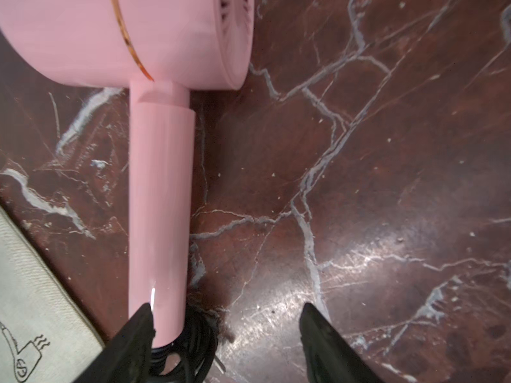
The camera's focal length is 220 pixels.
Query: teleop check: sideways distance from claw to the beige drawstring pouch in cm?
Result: 23.9 cm left
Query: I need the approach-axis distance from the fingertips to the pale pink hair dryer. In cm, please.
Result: 4.5 cm
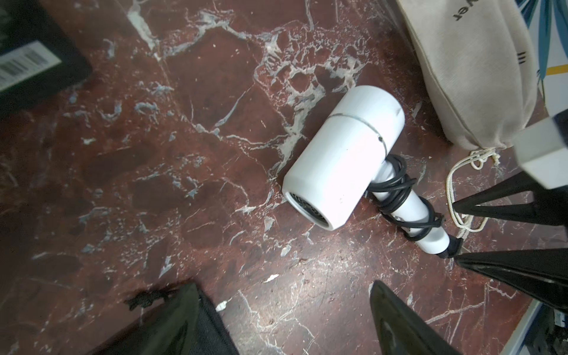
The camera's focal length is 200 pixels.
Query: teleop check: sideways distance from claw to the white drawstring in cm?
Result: 30.5 cm right
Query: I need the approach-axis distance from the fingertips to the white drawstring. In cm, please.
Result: 22.8 cm
